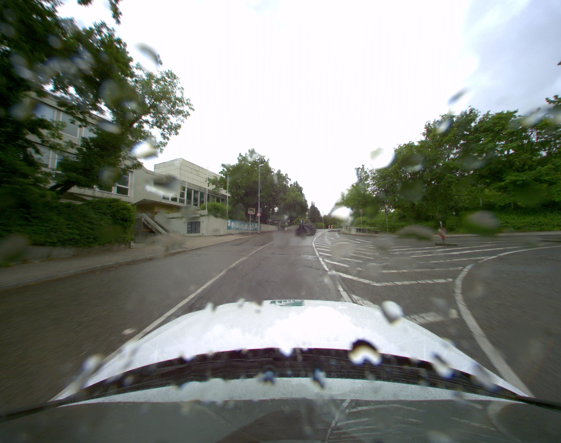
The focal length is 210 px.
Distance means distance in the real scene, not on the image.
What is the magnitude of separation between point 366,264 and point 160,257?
8.95 meters

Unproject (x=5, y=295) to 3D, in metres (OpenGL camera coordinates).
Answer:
(-5.91, -1.57, -4.45)

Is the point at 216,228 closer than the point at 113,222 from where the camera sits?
No

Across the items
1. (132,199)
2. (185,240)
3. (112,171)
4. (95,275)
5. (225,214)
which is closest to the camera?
(95,275)

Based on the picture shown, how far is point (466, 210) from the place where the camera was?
74.0 feet

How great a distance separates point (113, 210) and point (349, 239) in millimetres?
17355

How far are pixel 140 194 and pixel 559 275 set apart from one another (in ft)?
117

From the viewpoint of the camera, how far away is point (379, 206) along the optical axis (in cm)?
3449

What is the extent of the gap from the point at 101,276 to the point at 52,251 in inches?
168

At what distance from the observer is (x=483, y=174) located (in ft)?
80.8

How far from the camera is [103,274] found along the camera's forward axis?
20.9 feet

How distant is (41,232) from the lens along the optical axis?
25.7 feet

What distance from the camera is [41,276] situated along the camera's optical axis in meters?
5.70

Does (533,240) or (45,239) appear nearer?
(45,239)

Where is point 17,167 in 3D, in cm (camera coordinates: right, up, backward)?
(-826, 160, -651)

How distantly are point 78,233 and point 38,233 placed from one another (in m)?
1.43

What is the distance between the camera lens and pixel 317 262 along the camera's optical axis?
7.73 metres

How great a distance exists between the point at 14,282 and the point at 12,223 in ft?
12.4

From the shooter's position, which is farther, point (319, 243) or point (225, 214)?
point (225, 214)

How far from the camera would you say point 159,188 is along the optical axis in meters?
31.2

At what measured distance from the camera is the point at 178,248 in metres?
12.5

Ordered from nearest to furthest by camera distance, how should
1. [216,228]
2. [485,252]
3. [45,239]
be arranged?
[45,239], [485,252], [216,228]

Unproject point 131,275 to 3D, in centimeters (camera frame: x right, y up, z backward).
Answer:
(-440, -159, -605)
